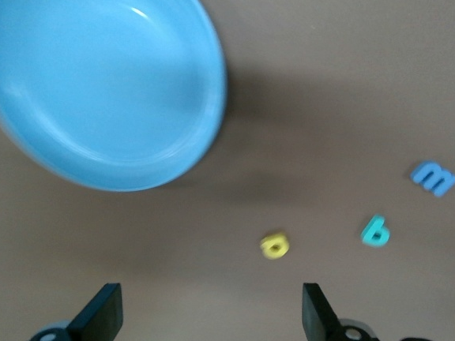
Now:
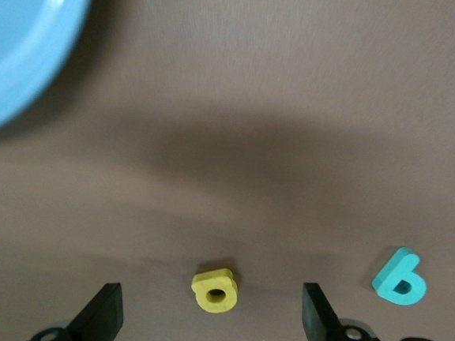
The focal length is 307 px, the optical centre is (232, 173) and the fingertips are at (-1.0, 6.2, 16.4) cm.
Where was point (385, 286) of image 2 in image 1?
[367, 236]
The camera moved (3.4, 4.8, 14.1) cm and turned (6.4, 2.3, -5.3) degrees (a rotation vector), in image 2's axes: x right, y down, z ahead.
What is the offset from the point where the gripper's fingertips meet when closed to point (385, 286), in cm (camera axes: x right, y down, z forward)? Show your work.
In image 1: (367, 236)
Lens distortion: small
Corrected for the turn = (367, 236) rotated by (-6.4, -2.3, 5.3) degrees = (349, 283)
Shift in x = 349 - 385 = -36 px
Pixels from centre = 349 - 232 = 117 px
Depth = (focal length · move right - pixels from centre · move ahead) / shift = (307 · 3.4 - 117 · 14.1) / (-36) = (1043.8 - 1649.7) / (-36) = -605.9 / (-36) = 16.8 cm
Right of the camera = (x - centre x) · depth / focal length = (385 - 232) · 16.8 / 307 = 8.4 cm
Down from the camera = (y - centre y) · depth / focal length = (286 - 173) · 16.8 / 307 = 6.2 cm
Offset = (right, down, depth) - fingertips = (8.4, 6.2, 16.8) - (-1.0, 6.2, 16.4) = (9.4, 0.0, 0.4) cm
Is that point where the fingertips would close? no
